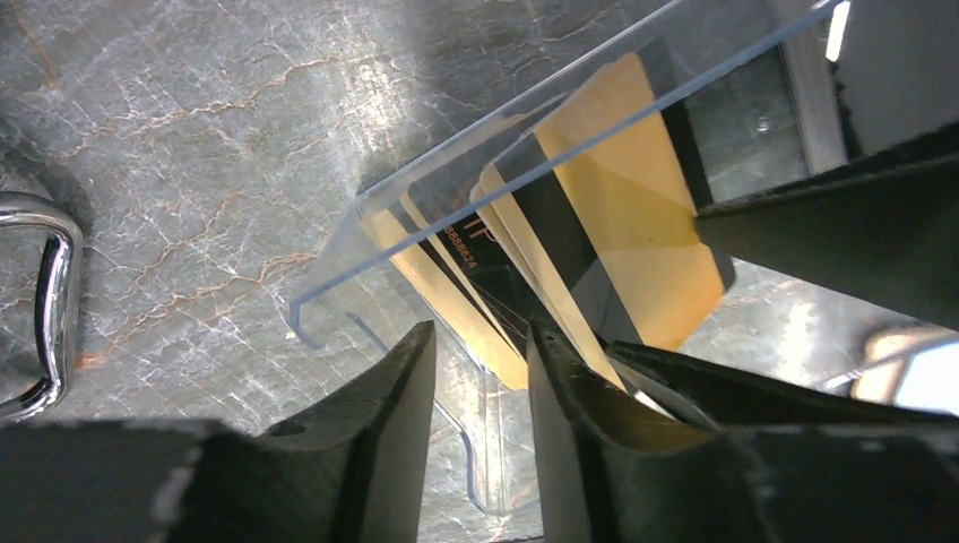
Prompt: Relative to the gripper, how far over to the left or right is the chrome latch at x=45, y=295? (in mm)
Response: Estimate: 150 mm left.

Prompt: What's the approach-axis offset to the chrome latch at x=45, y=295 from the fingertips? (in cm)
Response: 2 cm.

